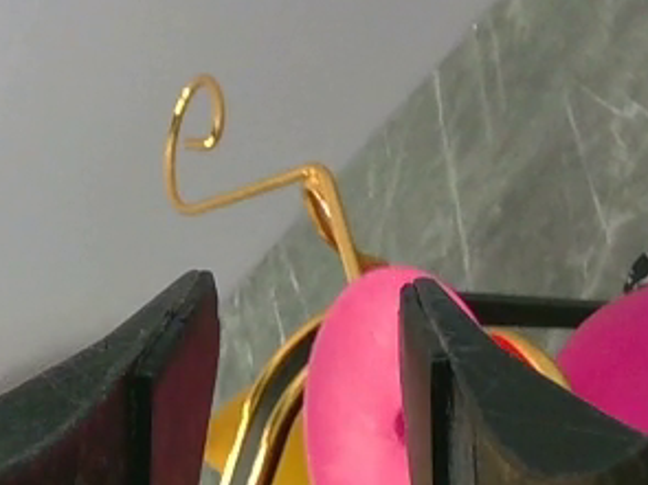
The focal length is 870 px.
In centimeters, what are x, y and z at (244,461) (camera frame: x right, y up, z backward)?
(-2.6, -7.2, -29.2)

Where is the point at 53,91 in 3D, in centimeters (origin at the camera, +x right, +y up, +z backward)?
(-18.4, 10.3, -58.4)

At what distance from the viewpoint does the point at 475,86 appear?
0.621 meters

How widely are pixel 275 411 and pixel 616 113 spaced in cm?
33.3

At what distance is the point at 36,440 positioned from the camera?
82 mm

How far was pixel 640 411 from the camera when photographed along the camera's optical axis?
0.793 ft

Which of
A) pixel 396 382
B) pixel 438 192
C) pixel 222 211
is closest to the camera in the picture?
pixel 396 382

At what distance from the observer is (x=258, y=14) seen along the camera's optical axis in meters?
0.571

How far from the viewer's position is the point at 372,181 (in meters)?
0.712

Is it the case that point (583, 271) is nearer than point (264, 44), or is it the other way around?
point (583, 271)

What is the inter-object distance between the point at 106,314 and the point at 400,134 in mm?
370

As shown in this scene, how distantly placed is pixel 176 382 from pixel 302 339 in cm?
17.0

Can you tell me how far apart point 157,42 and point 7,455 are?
523 millimetres

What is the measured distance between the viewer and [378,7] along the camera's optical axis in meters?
0.593

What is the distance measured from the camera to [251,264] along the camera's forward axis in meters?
0.850

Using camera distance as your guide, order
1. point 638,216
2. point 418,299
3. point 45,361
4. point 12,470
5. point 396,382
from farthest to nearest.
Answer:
point 45,361, point 638,216, point 396,382, point 418,299, point 12,470

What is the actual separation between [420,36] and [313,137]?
0.128 m

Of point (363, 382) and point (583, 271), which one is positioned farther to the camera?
point (583, 271)

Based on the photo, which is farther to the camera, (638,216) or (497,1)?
(497,1)

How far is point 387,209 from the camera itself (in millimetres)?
692

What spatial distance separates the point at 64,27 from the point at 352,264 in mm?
373

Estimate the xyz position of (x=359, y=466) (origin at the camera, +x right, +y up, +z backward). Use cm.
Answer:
(0.8, -5.4, -21.1)

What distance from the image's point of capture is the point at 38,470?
7.1 centimetres
